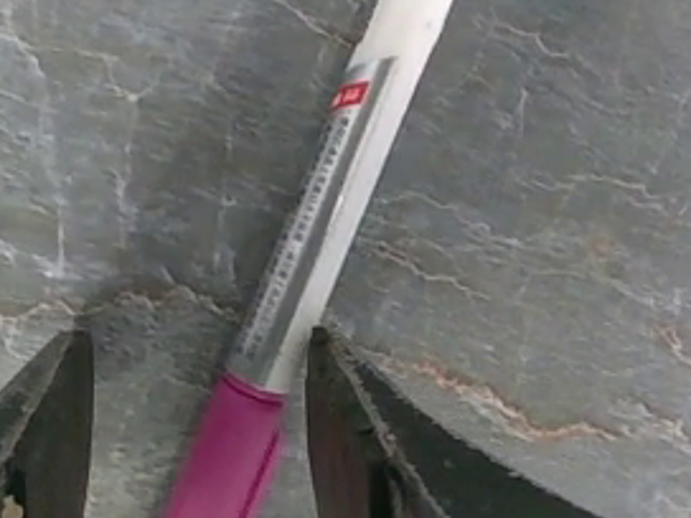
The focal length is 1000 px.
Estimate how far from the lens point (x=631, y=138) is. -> 0.163 metres
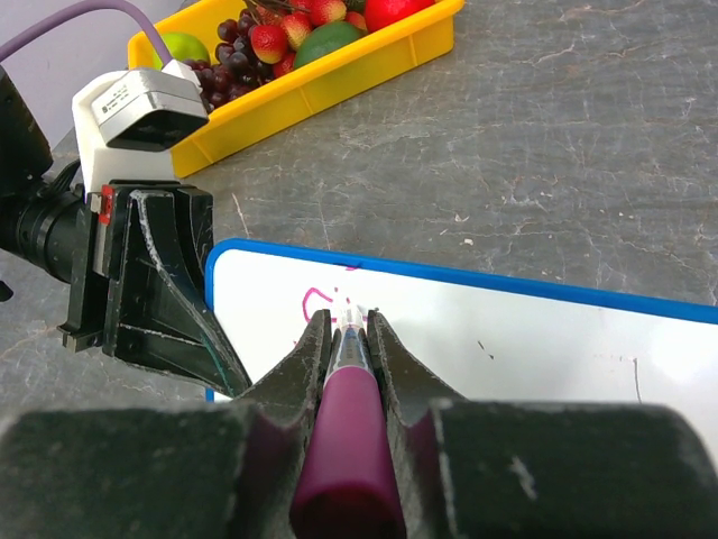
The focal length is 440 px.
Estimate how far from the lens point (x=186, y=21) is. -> 0.568 metres
